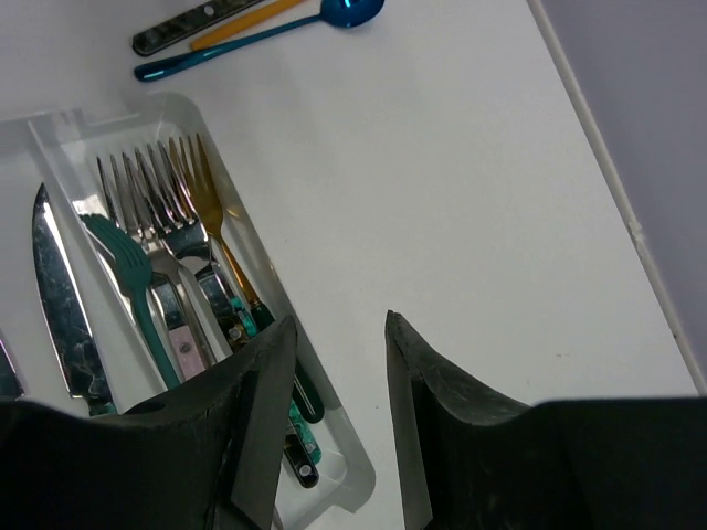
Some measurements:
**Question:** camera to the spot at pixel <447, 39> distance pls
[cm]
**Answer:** 40.5 centimeters.

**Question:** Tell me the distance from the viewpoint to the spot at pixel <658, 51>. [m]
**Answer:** 0.445 meters.

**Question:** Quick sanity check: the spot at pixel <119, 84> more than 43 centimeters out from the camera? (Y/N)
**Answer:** N.

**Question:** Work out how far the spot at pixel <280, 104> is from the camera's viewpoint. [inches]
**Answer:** 12.1 inches.

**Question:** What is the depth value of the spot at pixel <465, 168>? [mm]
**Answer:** 387 millimeters.

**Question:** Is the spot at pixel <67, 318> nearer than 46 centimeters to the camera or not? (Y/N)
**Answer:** Y.

